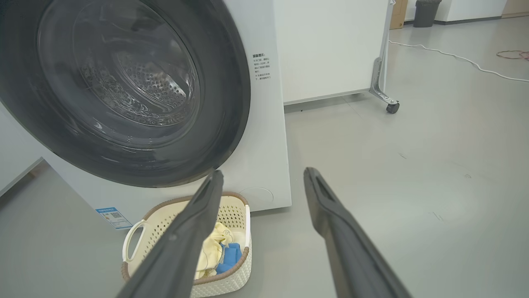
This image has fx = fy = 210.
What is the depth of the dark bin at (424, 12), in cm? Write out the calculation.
Real size ≈ 24.6 cm
Opposite edges: (415, 12), (435, 14)
Size in pixels = √((435 − 415)² + (14 − 12)²) = 20 px
Distance = focal length × real size / size in pixels = 210 × 24.6 / 20 = 258.3 cm
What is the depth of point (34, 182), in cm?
101.6
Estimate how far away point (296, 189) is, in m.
0.721
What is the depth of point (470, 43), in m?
1.732
